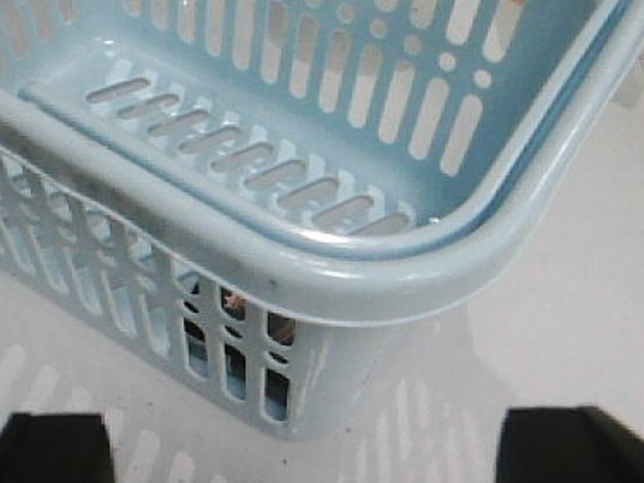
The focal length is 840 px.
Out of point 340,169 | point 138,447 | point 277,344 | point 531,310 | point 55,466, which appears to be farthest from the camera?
point 340,169

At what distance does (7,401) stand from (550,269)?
0.28 metres

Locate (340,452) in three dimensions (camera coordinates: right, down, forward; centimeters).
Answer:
(0.8, 9.6, 38.4)

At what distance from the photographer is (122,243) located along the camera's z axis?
0.991 feet

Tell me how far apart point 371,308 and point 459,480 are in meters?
0.19

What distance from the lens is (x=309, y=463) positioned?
1.242 feet

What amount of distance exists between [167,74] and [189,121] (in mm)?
39

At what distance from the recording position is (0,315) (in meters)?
0.40

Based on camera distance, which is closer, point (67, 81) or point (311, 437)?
point (311, 437)

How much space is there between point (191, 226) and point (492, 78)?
22.0cm

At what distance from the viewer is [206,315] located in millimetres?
310

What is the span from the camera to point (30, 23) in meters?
0.46

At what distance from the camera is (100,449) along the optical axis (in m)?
0.10

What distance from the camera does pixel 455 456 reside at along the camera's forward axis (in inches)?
15.34

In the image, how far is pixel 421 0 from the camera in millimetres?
398

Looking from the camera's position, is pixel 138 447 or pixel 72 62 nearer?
pixel 138 447

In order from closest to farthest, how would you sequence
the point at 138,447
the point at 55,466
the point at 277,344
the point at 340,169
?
the point at 55,466 → the point at 277,344 → the point at 138,447 → the point at 340,169

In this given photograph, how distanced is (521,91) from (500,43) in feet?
0.14

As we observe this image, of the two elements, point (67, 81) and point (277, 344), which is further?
point (67, 81)

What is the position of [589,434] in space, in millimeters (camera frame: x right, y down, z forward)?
(32, 23, 103)

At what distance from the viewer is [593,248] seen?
0.47 metres

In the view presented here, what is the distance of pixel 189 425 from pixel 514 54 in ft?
0.72

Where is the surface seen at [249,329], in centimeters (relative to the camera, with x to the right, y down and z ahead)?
(-2.6, 3.1, 29.8)
